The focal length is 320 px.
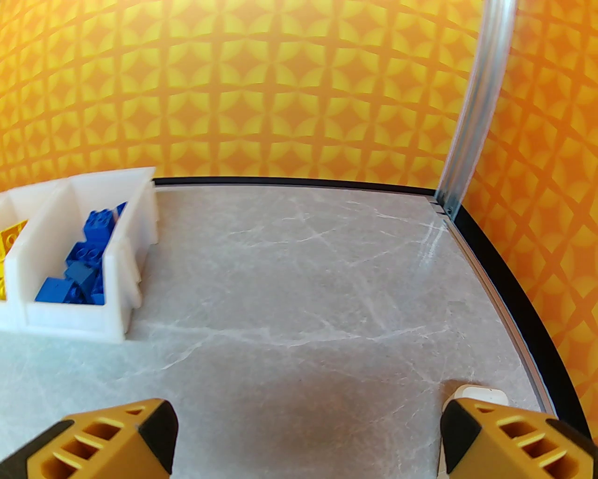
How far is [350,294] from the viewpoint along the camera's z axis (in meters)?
0.30

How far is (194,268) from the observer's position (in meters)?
0.30

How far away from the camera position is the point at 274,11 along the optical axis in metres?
0.31

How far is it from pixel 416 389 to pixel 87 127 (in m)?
0.55

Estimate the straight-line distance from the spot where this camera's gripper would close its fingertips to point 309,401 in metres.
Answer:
0.13

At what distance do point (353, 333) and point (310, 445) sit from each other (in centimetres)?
10.6

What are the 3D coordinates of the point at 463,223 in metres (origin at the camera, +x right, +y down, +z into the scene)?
(0.277, -0.056, 0.485)

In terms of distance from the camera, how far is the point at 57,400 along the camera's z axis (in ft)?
0.55

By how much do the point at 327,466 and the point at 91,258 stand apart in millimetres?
278

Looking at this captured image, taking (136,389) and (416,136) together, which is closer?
(136,389)

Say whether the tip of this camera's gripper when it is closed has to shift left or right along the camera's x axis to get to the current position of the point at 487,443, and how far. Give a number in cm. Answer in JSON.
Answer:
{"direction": "right", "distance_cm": 4.7}

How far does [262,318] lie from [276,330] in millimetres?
17

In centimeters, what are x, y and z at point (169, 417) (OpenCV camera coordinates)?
(-4.2, 5.1, 8.4)

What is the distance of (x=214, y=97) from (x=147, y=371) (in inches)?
13.80

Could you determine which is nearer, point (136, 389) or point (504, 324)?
point (136, 389)

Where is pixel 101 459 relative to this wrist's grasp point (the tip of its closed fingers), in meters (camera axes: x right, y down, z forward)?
(-0.048, -0.003, -0.043)

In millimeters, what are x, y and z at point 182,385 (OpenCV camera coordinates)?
(-89, 96, 208)

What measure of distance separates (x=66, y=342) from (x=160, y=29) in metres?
0.39

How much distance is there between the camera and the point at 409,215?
415 mm

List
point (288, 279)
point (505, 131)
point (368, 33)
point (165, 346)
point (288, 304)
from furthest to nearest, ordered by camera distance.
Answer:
1. point (505, 131)
2. point (368, 33)
3. point (288, 279)
4. point (288, 304)
5. point (165, 346)

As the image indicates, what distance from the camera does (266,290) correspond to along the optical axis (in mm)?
289

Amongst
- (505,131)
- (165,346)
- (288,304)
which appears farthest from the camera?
(505,131)

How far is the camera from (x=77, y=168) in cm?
40.5

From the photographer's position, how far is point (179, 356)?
22.5cm

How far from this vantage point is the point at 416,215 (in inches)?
16.52

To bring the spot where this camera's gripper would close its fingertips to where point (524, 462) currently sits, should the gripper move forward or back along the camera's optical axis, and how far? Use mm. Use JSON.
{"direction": "back", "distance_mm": 44}

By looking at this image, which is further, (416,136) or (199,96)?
(416,136)
